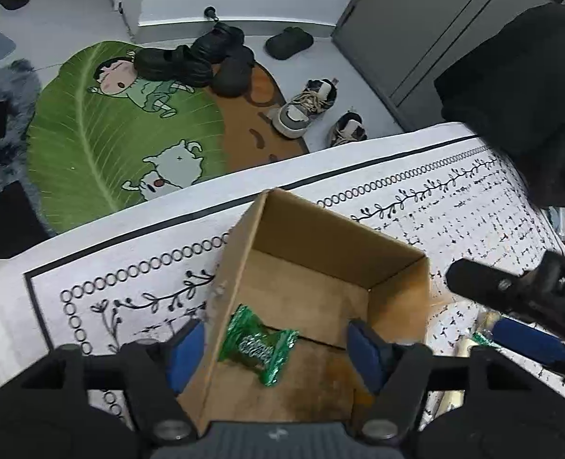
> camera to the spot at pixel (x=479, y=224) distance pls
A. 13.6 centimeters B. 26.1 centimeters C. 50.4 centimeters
C. 50.4 centimeters
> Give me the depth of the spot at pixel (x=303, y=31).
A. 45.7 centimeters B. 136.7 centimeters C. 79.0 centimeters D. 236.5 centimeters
B. 136.7 centimeters
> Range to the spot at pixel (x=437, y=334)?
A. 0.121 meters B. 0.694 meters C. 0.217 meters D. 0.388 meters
D. 0.388 meters
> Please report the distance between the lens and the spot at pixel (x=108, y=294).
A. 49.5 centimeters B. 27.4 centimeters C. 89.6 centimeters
B. 27.4 centimeters
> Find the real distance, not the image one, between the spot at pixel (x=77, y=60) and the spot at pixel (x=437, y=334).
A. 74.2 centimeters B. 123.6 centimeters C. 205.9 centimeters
B. 123.6 centimeters
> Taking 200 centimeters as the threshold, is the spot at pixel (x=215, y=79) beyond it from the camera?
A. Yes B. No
B. No
